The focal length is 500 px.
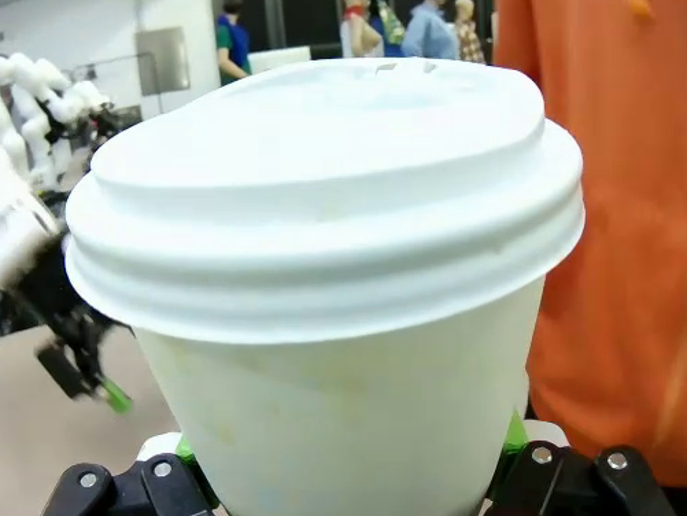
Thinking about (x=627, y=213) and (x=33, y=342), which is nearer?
(x=627, y=213)

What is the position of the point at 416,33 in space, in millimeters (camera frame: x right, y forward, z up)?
(427, 2663, 1289)

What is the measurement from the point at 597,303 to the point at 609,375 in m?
0.06

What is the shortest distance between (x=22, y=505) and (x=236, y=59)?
4139 mm

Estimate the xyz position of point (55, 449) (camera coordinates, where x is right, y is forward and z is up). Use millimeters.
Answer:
(-347, 505, -234)

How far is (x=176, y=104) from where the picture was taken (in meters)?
5.91

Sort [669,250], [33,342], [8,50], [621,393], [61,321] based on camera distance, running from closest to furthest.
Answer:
[669,250], [621,393], [61,321], [33,342], [8,50]

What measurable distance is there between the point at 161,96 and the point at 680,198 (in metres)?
6.39

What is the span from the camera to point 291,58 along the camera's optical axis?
16.035 ft

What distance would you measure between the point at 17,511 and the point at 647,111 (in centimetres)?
68.4

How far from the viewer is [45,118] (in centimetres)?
238.6

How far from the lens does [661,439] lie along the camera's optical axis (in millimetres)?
336

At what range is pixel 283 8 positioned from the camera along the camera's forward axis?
5980 mm

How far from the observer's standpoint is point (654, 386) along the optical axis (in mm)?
335

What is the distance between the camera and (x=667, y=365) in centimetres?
32.2

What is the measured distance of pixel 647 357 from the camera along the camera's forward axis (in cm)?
33.5

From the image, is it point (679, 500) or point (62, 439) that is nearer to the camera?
point (679, 500)

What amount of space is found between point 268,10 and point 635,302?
6579 millimetres

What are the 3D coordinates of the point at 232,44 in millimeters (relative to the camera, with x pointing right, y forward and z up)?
(-942, 3950, 1833)

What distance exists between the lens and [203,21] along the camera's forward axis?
569.6 centimetres

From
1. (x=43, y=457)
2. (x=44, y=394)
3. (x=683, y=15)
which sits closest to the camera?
(x=683, y=15)

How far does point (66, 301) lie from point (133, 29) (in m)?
6.18

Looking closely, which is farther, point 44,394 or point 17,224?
point 44,394
